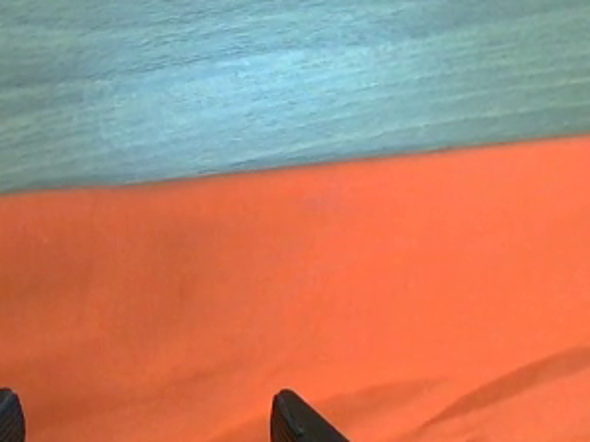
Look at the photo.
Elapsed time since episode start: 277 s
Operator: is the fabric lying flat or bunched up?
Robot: It's lying mostly flat, with a few soft wrinkles near the bottom.
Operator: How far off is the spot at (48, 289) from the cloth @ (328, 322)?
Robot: 8.5 centimetres
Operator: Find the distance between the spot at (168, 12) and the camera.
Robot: 20.9 centimetres
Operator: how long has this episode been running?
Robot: 277 s
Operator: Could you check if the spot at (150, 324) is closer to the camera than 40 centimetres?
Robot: yes
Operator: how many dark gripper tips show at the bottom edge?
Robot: Two
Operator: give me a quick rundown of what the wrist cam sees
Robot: A bright orange cloth fills the lower part of the view, lying on a blue-grey surface with a wood-like grain. Two dark gripper tips poke in at the bottom edge, and nothing else is visible on the cloth or the surface.
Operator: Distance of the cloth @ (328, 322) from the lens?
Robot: 23.6 centimetres
